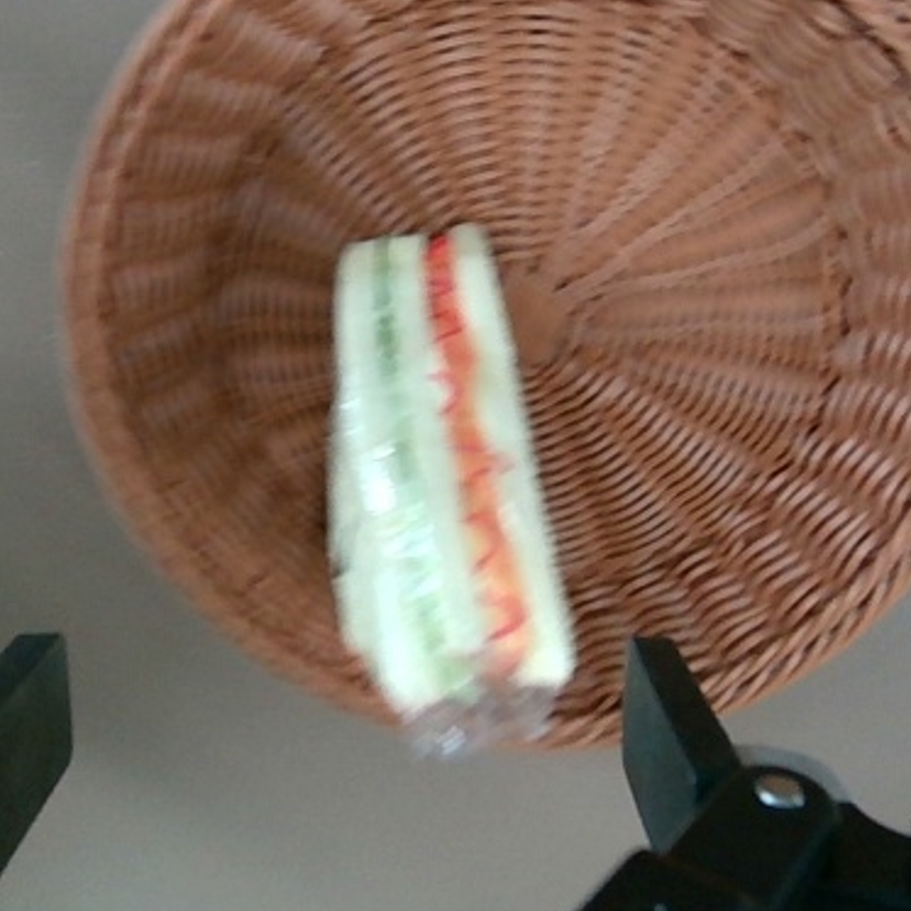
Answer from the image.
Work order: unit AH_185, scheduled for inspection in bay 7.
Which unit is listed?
The unit listed is AH_185.
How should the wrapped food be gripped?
Gently, without squashing it.
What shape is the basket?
The basket is round.
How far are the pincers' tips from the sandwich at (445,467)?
10.7 centimeters
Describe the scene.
A sandwich in clear wrapping lies in a brown woven basket on a plain grey surface. Two dark gripper fingers are visible at the lower left and lower right edges of the view.
